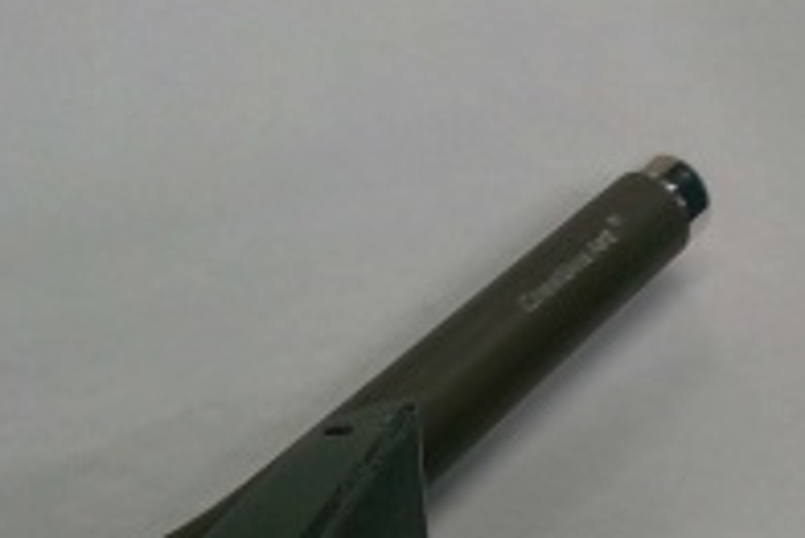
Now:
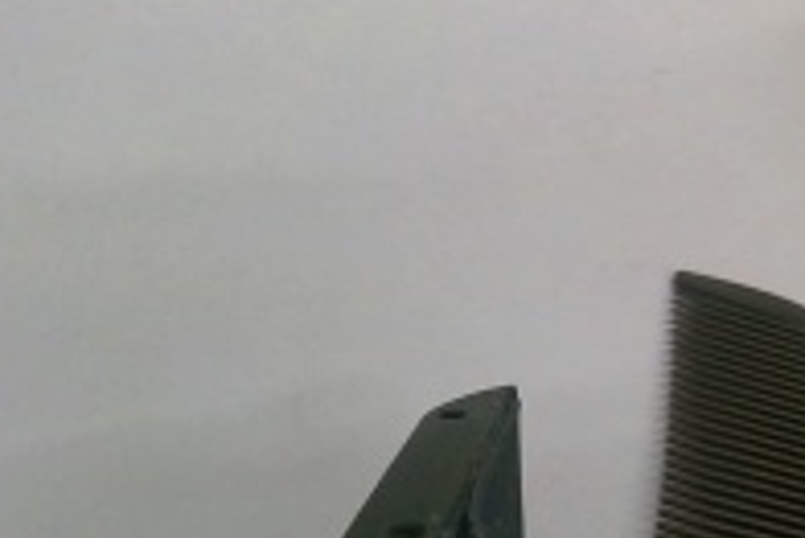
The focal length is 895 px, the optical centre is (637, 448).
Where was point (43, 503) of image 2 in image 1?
out of view
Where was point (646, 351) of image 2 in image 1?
out of view
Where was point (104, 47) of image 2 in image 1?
out of view
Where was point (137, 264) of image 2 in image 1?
out of view
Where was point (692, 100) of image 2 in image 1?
out of view
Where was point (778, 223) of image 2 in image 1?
out of view
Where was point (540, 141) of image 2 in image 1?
out of view
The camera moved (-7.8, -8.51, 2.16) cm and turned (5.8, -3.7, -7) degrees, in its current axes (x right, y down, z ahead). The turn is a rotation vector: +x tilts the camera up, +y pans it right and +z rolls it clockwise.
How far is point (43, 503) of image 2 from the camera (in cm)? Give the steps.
In image 1: out of view, so can't triangulate
Estimated depth ≈ 12.5 cm
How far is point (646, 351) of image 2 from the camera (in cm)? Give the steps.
In image 1: out of view, so can't triangulate
Estimated depth ≈ 17.8 cm
